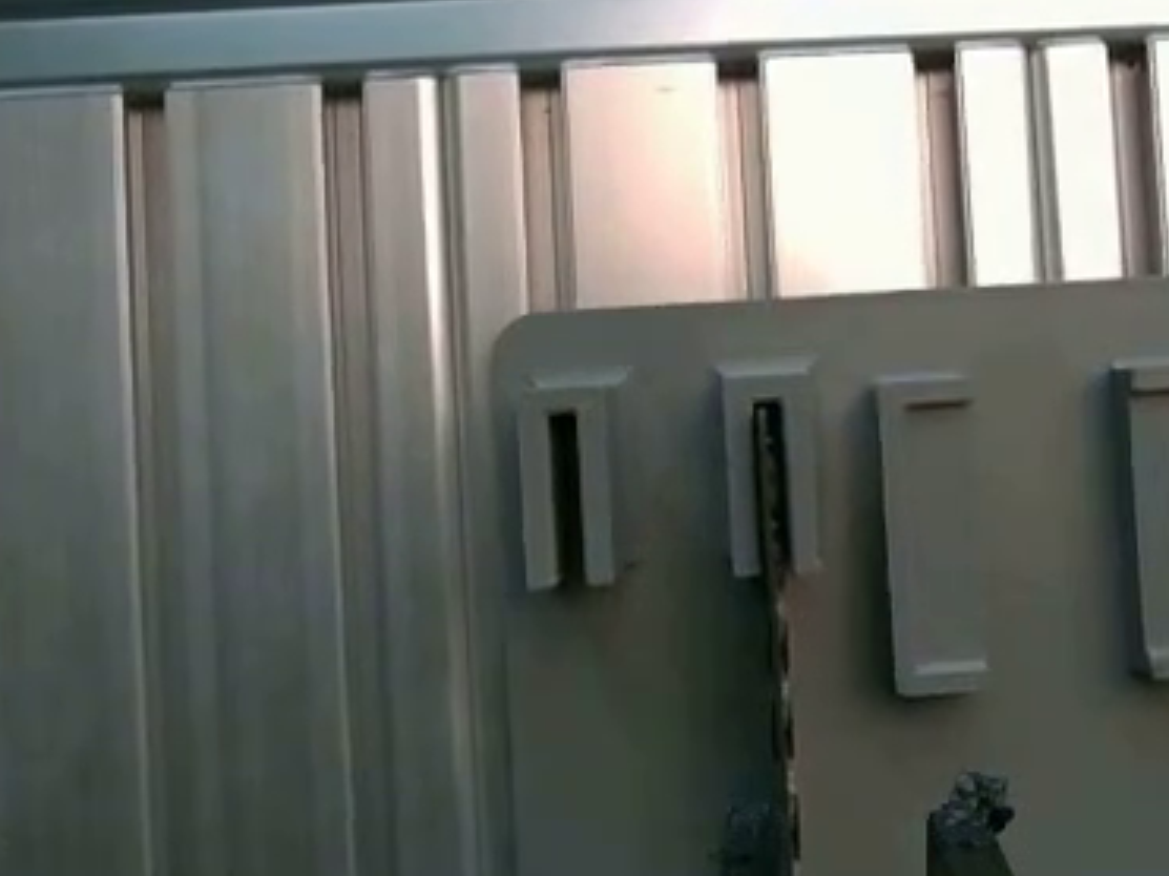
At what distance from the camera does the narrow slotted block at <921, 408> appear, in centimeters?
23.6 cm
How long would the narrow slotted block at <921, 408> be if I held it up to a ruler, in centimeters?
5.9 cm
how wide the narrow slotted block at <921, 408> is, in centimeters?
1.7 cm
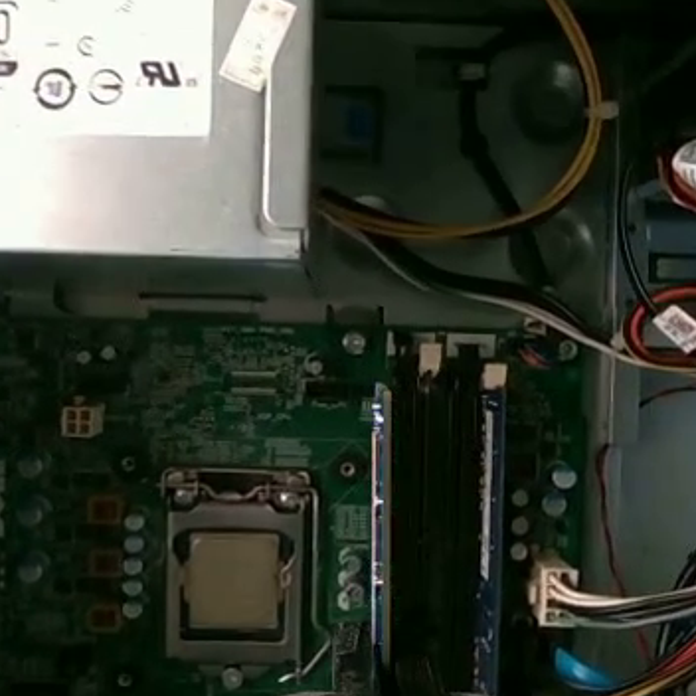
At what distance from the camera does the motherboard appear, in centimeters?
25.9 cm
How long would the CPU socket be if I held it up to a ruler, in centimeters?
6.6 cm
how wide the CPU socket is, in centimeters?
4.6 cm
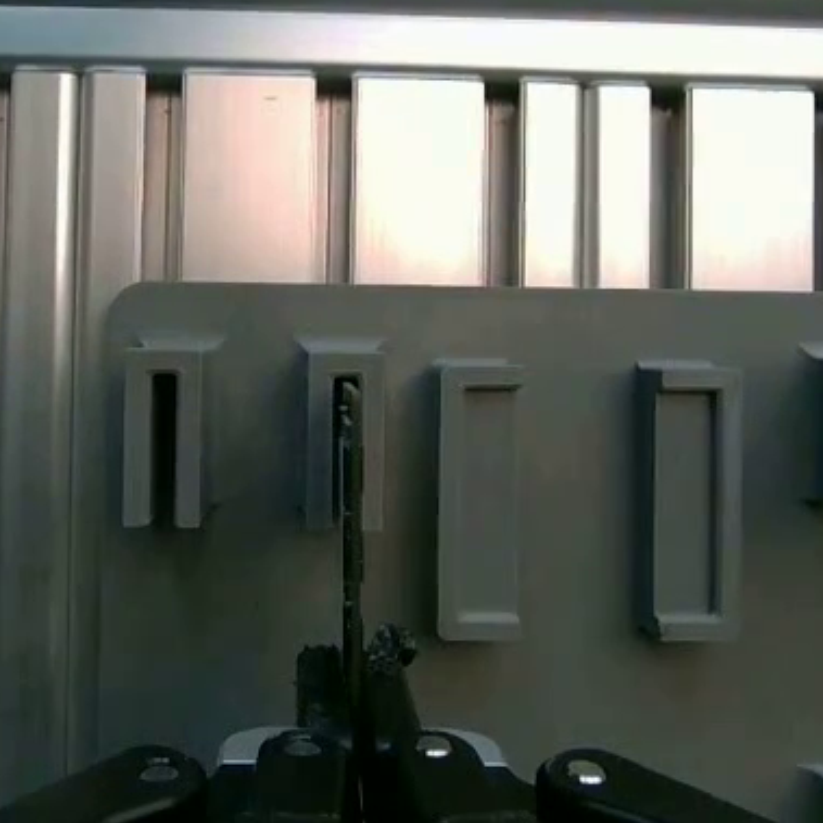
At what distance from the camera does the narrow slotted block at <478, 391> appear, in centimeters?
18.6 cm
